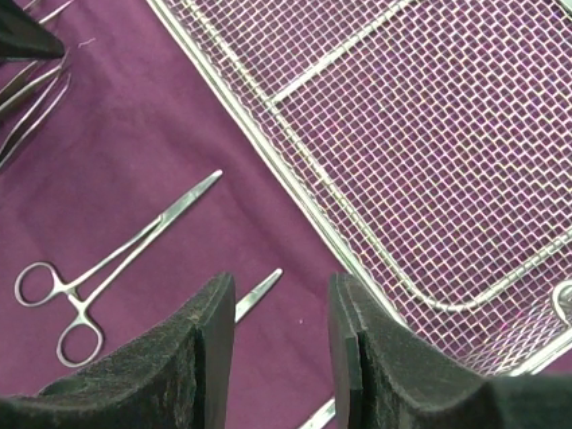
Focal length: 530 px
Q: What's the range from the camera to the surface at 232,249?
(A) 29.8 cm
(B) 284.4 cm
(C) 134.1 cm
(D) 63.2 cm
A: (A)
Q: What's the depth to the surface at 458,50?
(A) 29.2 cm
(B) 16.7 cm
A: (A)
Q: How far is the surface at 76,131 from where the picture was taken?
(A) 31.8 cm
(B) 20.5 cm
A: (A)
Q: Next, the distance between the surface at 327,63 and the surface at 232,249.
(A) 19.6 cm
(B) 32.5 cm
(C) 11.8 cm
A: (C)
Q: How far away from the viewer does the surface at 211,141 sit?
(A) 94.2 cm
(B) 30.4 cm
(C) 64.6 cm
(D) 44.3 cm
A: (B)
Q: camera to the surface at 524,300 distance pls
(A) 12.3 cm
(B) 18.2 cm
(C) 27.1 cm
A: (C)
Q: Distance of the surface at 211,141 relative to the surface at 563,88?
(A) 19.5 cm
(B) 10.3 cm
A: (A)
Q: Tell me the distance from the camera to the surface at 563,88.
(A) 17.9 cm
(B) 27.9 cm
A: (B)
